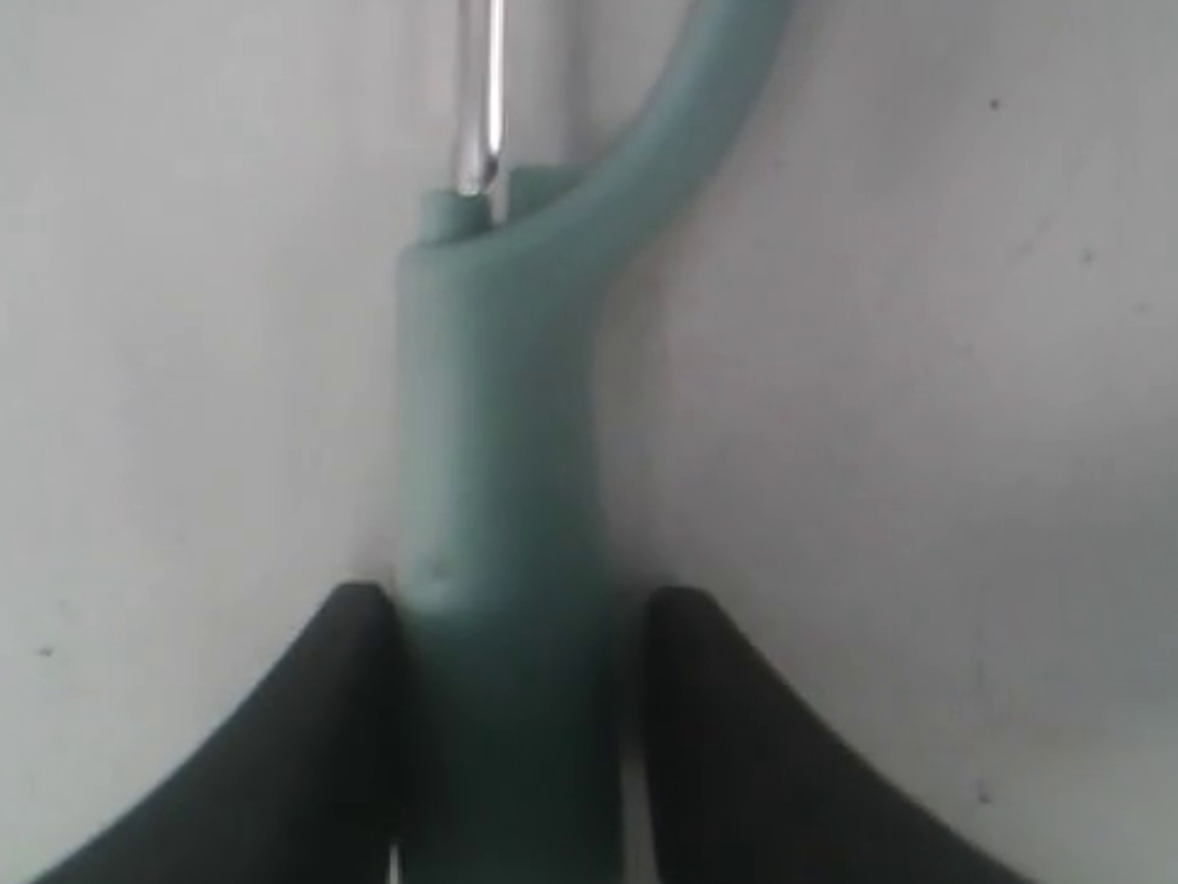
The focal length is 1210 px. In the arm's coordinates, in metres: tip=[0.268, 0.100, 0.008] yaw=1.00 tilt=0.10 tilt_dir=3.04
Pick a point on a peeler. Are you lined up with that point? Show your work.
Peeler: at (499, 438)
Where the gripper would land: (509, 679)
Offset right in the picture ≈ -0.002 m
Offset up in the picture ≈ 0.029 m
Picture right, in the arm's axes = (cos(yaw), sin(yaw)) = (cos(1.00), sin(1.00)) = (0.540, 0.841)
Picture up, in the arm's axes = (-sin(yaw), cos(yaw)) = (-0.841, 0.540)
Move = offset right × picture right + offset up × picture up = -0.002 × (0.540, 0.841) + 0.029 × (-0.841, 0.540) = (-0.025, 0.014) m
Target = tip + move = (0.268, 0.100) + (-0.025, 0.014) = (0.243, 0.114) m
Length of the move = √((-0.025)² + 0.014²) = 0.029 m
Lined up (within 0.02 m)? 0.029 ≥ 0.02, so no
